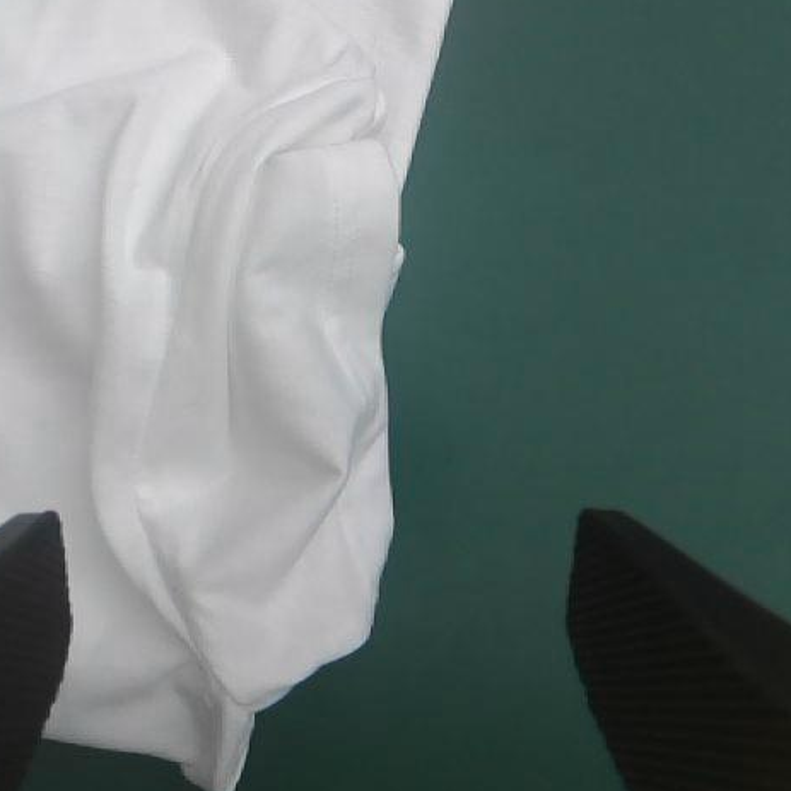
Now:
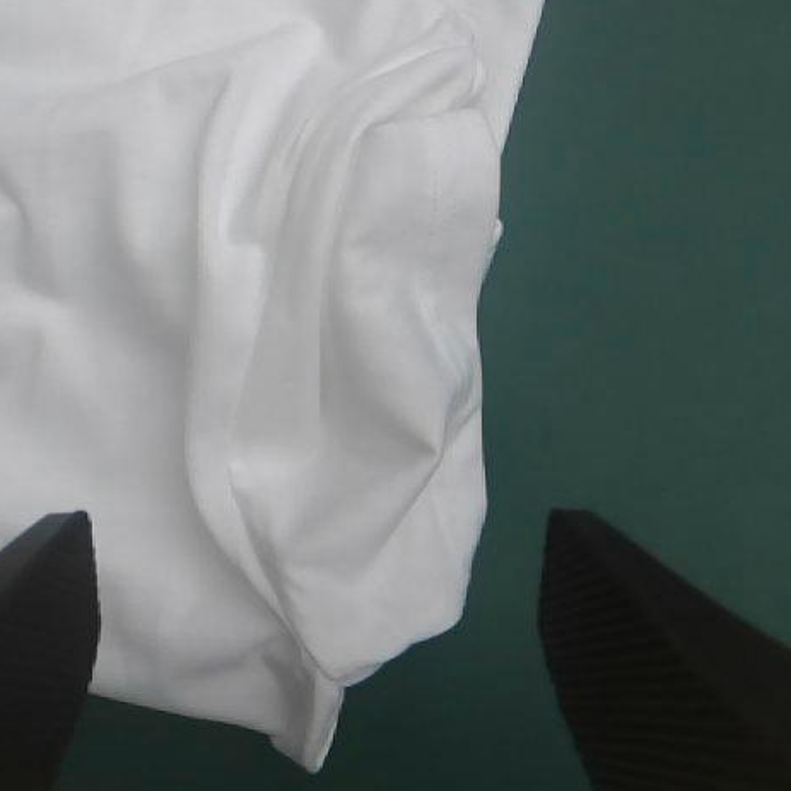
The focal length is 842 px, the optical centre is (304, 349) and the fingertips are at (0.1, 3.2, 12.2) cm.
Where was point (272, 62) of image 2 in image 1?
[178, 88]
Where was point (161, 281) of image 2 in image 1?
[65, 305]
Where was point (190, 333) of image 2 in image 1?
[95, 359]
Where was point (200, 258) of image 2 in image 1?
[105, 283]
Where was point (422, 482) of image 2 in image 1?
[329, 504]
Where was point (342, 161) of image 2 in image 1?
[246, 188]
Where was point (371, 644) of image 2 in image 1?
[280, 668]
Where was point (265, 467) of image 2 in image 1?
[172, 492]
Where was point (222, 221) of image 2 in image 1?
[128, 245]
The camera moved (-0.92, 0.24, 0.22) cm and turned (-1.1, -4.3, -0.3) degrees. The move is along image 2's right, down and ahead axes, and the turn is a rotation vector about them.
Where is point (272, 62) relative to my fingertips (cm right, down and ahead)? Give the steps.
In image 1: (178, 88)
Lens distortion: small
With the camera's turn undone = (178, 88) rotated by (1.1, 4.3, 0.3) degrees = (243, 72)
Disparity in x = 243 − 272 = -29 px
Pixels from centre = 243 − 304 = -61 px
Depth = (focal length × move right − pixels from centre × move ahead) / disparity = (842 × (-0.92) − (-61) × 0.22) / (-29) = (-774.64 − (-13.42)) / (-29) = -761.22 / (-29) = 26.2 cm
Right of the camera = (x − centre x) × depth / focal length = (272 − 304) × 26.2 / 842 = -1.0 cm
Down from the camera = (y − centre y) × depth / focal length = (62 − 349) × 26.2 / 842 = -8.9 cm
Offset = (right, down, depth) − fingertips = (-1.0, -8.9, 26.2) − (0.1, 3.2, 12.2) = (-1.1, -12.1, 14.0) cm
Would closing now pinch that exact spot? no
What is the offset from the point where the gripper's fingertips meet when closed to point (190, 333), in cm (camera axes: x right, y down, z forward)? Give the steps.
In image 1: (95, 359)
Lens distortion: small
With the camera's turn undone = (95, 359) rotated by (1.1, 4.3, 0.3) degrees = (161, 342)
Disparity in x = 161 − 190 = -29 px
Pixels from centre = 161 − 304 = -143 px
Depth = (focal length × move right − pixels from centre × move ahead) / disparity = (842 × (-0.92) − (-143) × 0.22) / (-29) = (-774.64 − (-31.46)) / (-29) = -743.18 / (-29) = 25.6 cm
Right of the camera = (x − centre x) × depth / focal length = (190 − 304) × 25.6 / 842 = -3.5 cm
Down from the camera = (y − centre y) × depth / focal length = (333 − 349) × 25.6 / 842 = -0.5 cm
Offset = (right, down, depth) − fingertips = (-3.5, -0.5, 25.6) − (0.1, 3.2, 12.2) = (-3.6, -3.7, 13.4) cm
Would closing now pinch that exact spot? no
